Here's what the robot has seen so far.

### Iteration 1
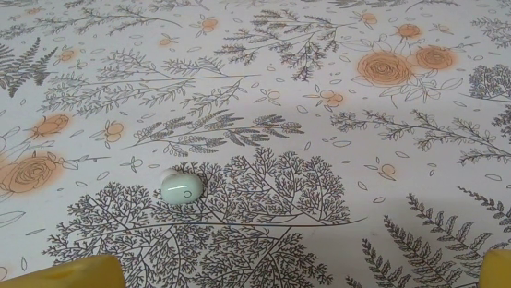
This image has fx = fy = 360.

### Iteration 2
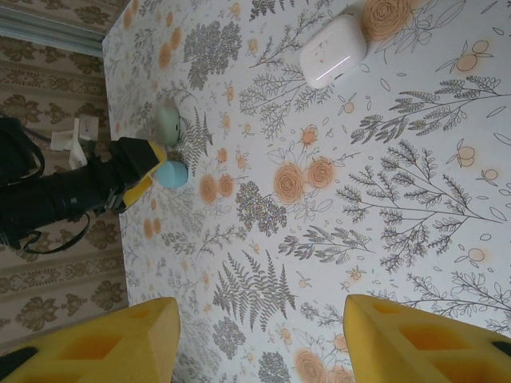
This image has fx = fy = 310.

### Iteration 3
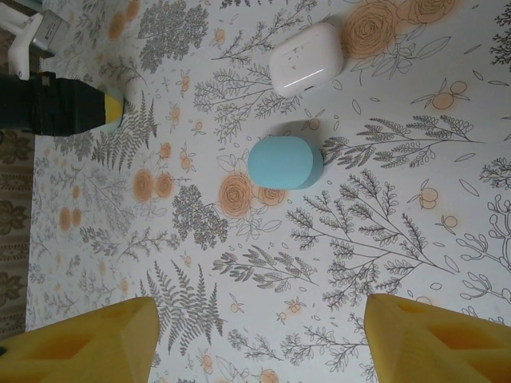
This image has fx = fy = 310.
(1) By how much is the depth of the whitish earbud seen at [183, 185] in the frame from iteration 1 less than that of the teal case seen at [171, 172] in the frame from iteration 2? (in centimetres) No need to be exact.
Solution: 27
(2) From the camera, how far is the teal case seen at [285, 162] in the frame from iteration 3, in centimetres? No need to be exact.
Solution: 23
